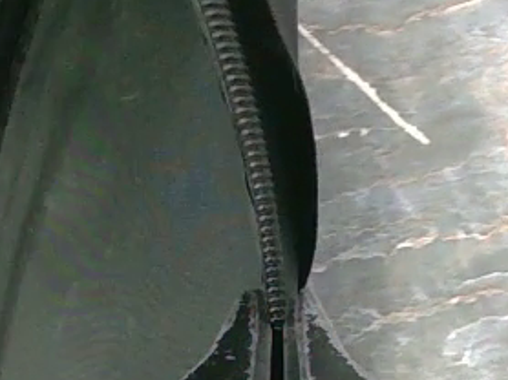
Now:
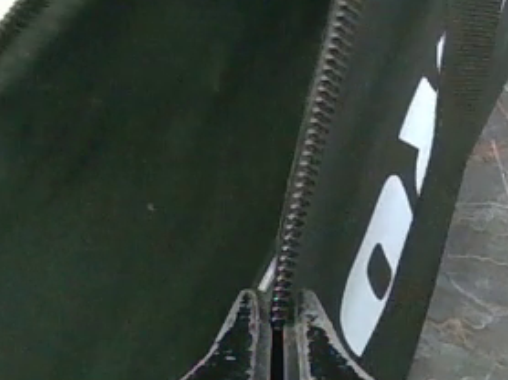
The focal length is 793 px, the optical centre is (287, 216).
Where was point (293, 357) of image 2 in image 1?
on the gripper
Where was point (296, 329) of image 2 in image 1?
on the gripper
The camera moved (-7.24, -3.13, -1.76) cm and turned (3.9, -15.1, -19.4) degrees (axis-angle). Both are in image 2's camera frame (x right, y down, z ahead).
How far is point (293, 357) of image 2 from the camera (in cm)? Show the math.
Match in image 1: it moves with the camera, so can't triangulate
Estimated depth ~ 10.9 cm
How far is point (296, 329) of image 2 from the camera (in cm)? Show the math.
Match in image 1: it moves with the camera, so can't triangulate
Estimated depth ~ 11.9 cm
